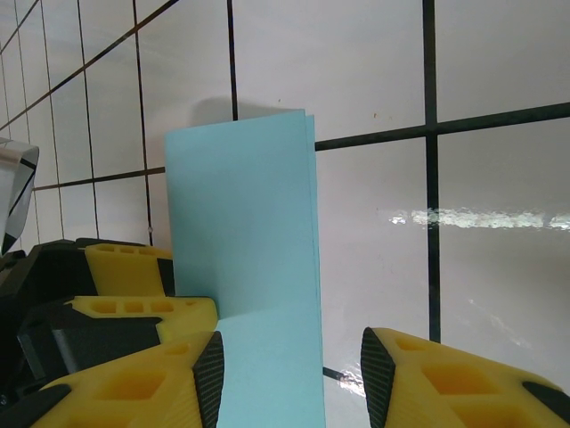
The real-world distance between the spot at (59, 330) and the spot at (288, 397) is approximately 4.3 in.
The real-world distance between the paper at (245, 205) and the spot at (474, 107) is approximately 4.2 in.
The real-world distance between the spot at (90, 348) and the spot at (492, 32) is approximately 6.8 in.
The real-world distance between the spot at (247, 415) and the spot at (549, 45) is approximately 8.1 in.
